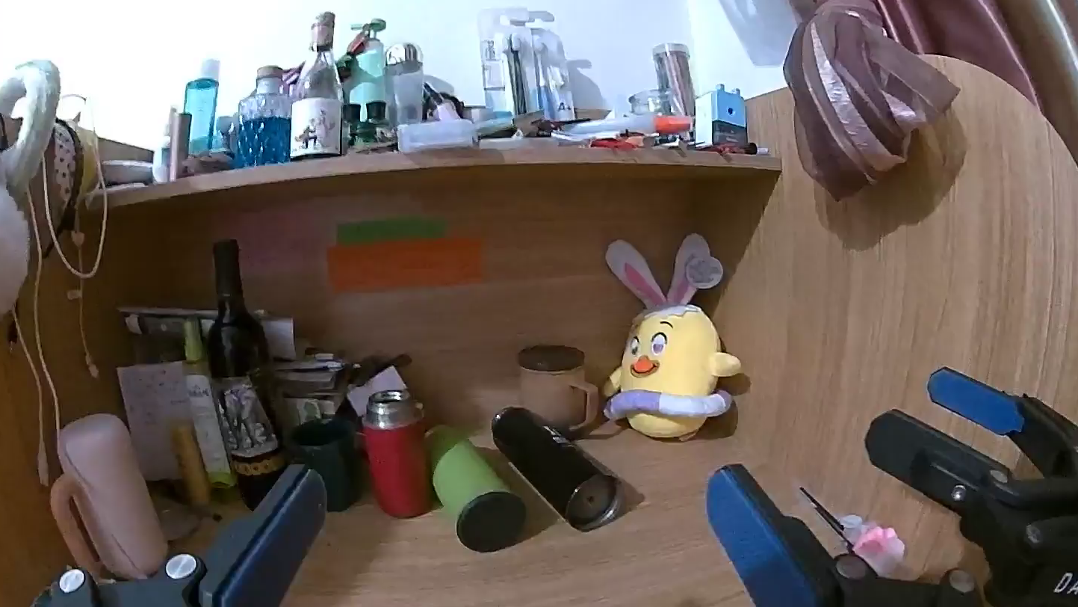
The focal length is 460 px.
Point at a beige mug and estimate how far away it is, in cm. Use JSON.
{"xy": [556, 389], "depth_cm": 57.8}
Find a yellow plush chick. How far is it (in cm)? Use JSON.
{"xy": [676, 362], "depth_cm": 54.8}
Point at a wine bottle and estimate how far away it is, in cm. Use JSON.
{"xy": [237, 345], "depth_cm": 39.9}
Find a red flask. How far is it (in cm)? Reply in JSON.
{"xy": [394, 427], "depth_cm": 42.1}
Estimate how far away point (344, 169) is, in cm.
35.8
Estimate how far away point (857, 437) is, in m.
0.36
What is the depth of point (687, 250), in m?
0.62
